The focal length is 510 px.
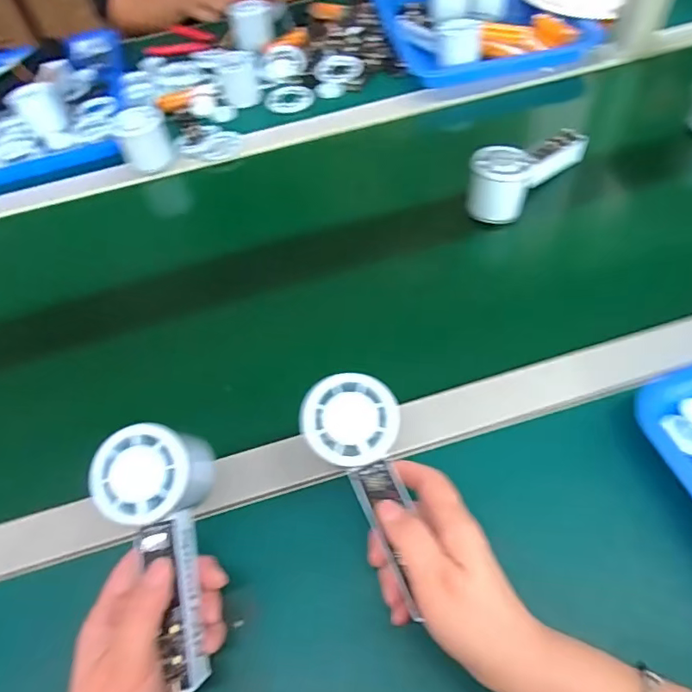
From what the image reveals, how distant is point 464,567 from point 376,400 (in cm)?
10.7

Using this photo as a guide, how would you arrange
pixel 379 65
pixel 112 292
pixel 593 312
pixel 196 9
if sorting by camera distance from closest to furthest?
pixel 112 292
pixel 379 65
pixel 196 9
pixel 593 312

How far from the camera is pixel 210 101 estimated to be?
2.314 feet

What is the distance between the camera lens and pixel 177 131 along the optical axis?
2.237 ft

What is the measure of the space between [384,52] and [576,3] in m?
0.265

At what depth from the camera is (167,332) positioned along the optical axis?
2.168ft

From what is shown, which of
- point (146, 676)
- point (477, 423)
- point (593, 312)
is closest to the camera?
point (146, 676)

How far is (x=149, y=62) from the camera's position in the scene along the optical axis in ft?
2.578

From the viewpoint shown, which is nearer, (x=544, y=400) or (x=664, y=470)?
(x=664, y=470)

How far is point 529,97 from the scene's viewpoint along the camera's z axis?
774 millimetres

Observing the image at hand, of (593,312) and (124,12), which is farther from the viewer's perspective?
(593,312)

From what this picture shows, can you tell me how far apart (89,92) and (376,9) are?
1.477ft

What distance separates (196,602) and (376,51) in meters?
0.730

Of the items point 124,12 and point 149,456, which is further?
point 124,12

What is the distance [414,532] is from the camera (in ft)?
0.971

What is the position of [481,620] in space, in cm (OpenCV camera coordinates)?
(7.0, 14.3, 26.7)

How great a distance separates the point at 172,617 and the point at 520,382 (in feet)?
1.030

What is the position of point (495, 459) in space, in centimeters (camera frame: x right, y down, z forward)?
(11.9, 9.0, 40.6)

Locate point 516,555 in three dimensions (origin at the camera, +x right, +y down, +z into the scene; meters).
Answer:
(0.123, 0.151, 0.369)

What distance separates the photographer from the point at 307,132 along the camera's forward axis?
0.677 m

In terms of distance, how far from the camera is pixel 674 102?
2.815ft

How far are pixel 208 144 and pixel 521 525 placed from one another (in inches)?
22.44

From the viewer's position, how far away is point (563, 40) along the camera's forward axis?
662mm
